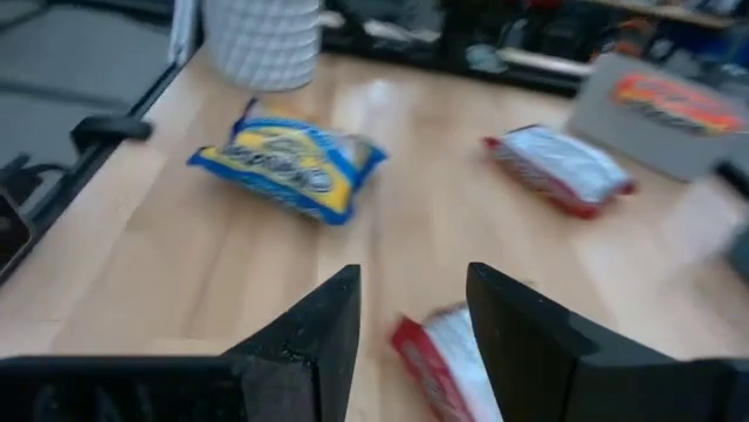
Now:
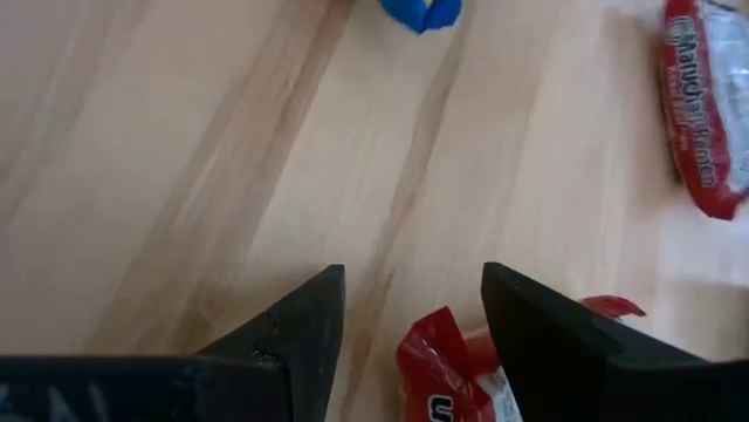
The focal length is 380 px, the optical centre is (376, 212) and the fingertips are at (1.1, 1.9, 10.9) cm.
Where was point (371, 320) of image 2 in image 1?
[373, 328]
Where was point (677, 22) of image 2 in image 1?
[494, 149]
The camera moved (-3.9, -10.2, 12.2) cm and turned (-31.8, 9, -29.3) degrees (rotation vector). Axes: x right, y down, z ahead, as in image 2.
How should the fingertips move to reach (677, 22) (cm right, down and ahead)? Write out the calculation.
Match in image 1: (494, 149)
Lens distortion: small
Without the rotation = (494, 149) rotated by (31.8, -9, 29.3) degrees = (530, -25)
Shift in x = 530 - 677 = -147 px
Pixels from centre = 530 - 376 = 154 px
Depth = (focal length * move right - pixels from centre * move ahead) / shift = (380 * (-3.9) - 154 * 12.2) / (-147) = (-1482 - 1878.8) / (-147) = -3360.8 / (-147) = 22.9 cm
Right of the camera ≈ 18.3 cm
Down from the camera ≈ -11.6 cm
Offset = (right, down, depth) - fingertips = (18.3, -11.6, 22.9) - (1.1, 1.9, 10.9) = (17.2, -13.5, 12.0) cm
Would closing now pinch that exact spot? no
